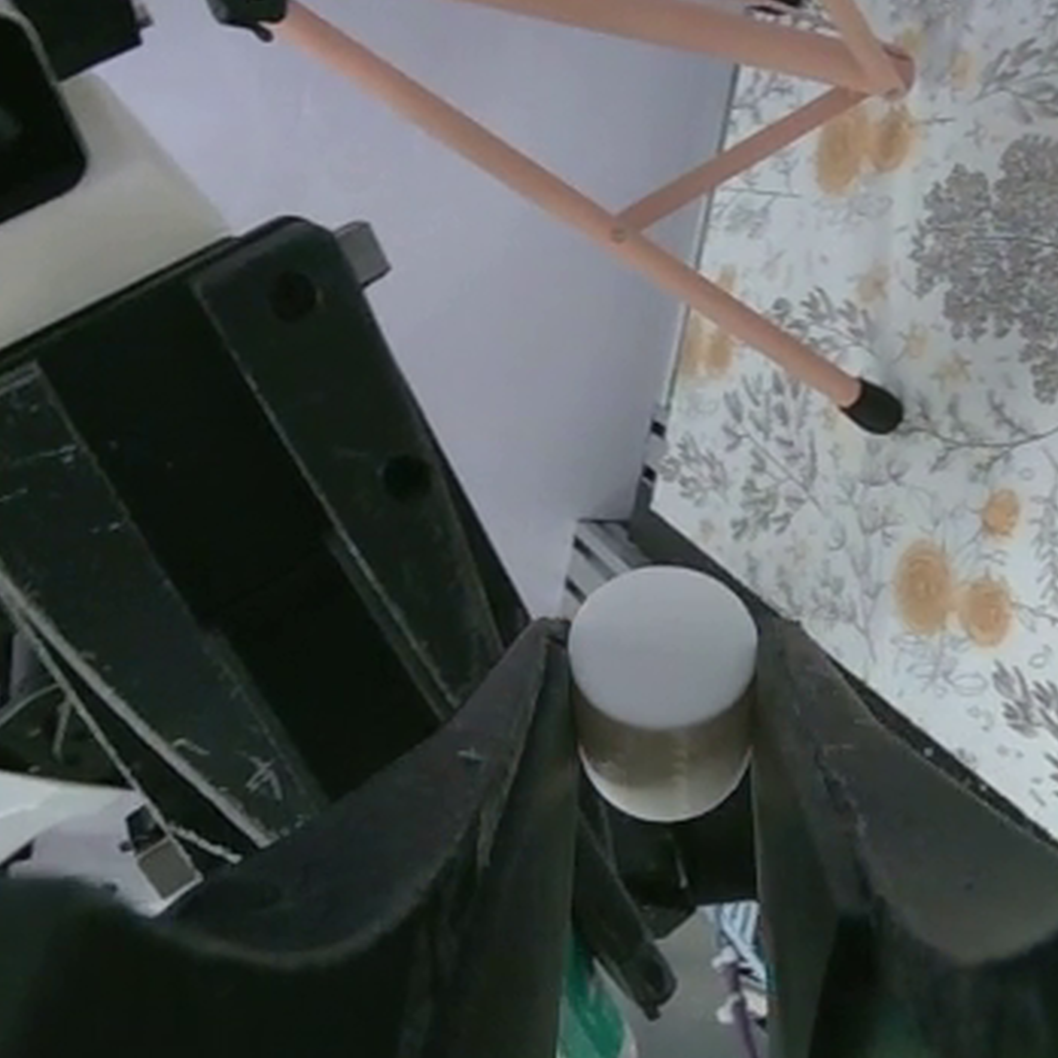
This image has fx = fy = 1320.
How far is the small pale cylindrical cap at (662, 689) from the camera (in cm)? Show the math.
True size ≈ 2.7 cm
Edges: (662, 567), (662, 822)
Size in pixels = 822 - 567 = 255 px
Depth = focal length * true size / size in pixels = 1320 * 2.7 / 255 = 14.0 cm
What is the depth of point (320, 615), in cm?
21.1
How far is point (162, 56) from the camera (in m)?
0.677
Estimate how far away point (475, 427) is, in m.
0.826
